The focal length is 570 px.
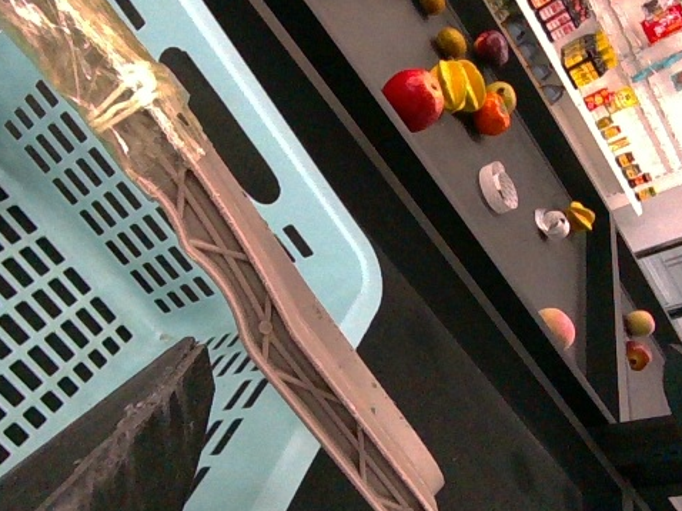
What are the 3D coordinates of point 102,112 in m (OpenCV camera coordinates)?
(-0.044, -0.027, 0.108)

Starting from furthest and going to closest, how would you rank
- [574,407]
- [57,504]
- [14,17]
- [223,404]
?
[574,407] > [223,404] > [14,17] > [57,504]

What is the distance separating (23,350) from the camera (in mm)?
376

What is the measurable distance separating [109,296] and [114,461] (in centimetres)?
38.3

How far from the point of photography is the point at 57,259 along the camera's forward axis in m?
0.413

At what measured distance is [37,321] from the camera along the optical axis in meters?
0.389

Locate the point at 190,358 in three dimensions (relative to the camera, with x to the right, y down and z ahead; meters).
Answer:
(-0.024, 0.016, 0.092)

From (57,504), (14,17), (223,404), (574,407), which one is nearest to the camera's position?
(57,504)

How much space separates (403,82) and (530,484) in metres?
0.646

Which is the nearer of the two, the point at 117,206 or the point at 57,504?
the point at 57,504

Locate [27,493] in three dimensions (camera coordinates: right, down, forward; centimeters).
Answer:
(-3.5, 2.7, 6.6)

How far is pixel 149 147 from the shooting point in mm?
109

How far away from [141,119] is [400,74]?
843 mm

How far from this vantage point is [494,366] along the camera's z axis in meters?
0.803

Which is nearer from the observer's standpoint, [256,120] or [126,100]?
[126,100]

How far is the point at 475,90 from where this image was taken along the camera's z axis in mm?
1134

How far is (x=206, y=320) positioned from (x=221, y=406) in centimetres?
12.5

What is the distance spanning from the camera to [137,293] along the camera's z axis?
0.435 metres

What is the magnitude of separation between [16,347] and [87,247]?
0.084 m

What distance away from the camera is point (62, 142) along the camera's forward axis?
392 millimetres

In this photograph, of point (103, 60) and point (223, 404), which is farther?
point (223, 404)

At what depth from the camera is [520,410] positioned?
0.849 m

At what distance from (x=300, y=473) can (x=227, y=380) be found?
0.099 meters
